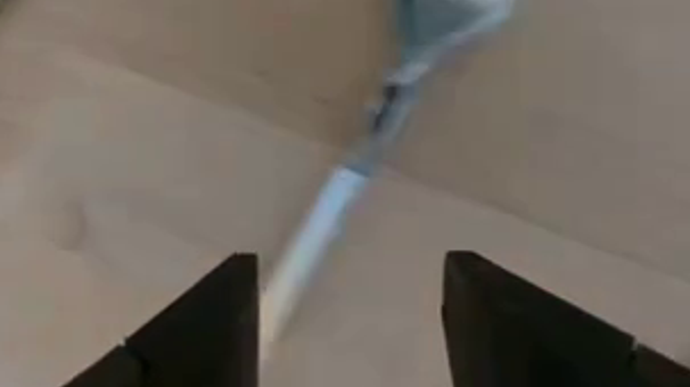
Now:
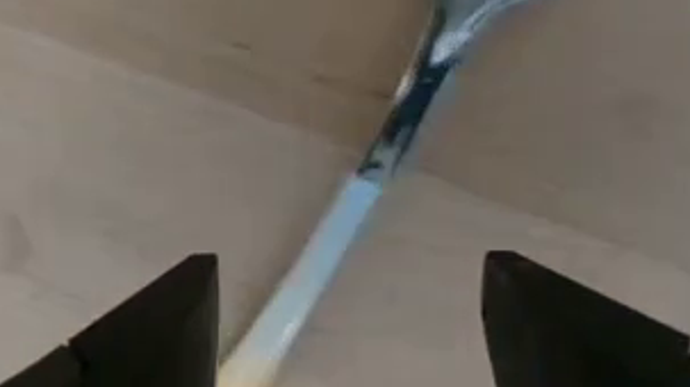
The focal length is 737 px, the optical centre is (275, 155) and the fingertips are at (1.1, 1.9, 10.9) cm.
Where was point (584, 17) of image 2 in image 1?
[505, 57]
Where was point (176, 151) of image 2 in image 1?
[208, 151]
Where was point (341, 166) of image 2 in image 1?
[329, 160]
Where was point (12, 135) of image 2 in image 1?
[84, 138]
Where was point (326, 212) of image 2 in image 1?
[318, 197]
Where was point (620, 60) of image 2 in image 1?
[533, 87]
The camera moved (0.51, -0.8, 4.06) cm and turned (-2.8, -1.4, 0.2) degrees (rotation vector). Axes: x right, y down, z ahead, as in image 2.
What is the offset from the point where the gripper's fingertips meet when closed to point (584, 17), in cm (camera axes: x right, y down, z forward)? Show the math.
Match in image 1: (505, 57)
Lens distortion: small
Without the rotation = (505, 57) rotated by (2.8, 1.4, -0.2) degrees = (526, 18)
Parallax in x = 526 − 584 = -58 px
Pixels from centre = 526 − 275 = 251 px
Depth = (focal length × move right − pixels from centre × move ahead) / parallax = (737 × 0.51 − 251 × 4.06) / (-58) = (375.87 − 1019.06) / (-58) = -643.19 / (-58) = 11.1 cm
Right of the camera = (x − centre x) × depth / focal length = (584 − 275) × 11.1 / 737 = 4.7 cm
Down from the camera = (y − centre y) × depth / focal length = (17 − 155) × 11.1 / 737 = -2.1 cm
From the fingertips = (right, down, depth) − fingertips = (4.7, -2.1, 11.1) − (1.1, 1.9, 10.9) = (3.6, -4.0, 0.2) cm
Between the fingers? no
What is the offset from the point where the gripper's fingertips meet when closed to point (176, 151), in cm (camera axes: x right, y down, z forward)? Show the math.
Match in image 1: (208, 151)
Lens distortion: small
Without the rotation = (208, 151) rotated by (2.8, 1.4, -0.2) degrees = (226, 115)
Parallax in x = 226 − 176 = 50 px
Pixels from centre = 226 − 275 = -49 px
Depth = (focal length × move right − pixels from centre × move ahead) / parallax = (737 × 0.51 − (-49) × 4.06) / 50 = (375.87 − (-198.94)) / 50 = 574.81 / 50 = 11.5 cm
Right of the camera = (x − centre x) × depth / focal length = (176 − 275) × 11.5 / 737 = -1.5 cm
Down from the camera = (y − centre y) × depth / focal length = (151 − 155) × 11.5 / 737 = -0.1 cm
From the fingertips = (right, down, depth) − fingertips = (-1.5, -0.1, 11.5) − (1.1, 1.9, 10.9) = (-2.6, -2.0, 0.6) cm
Between the fingers? maybe
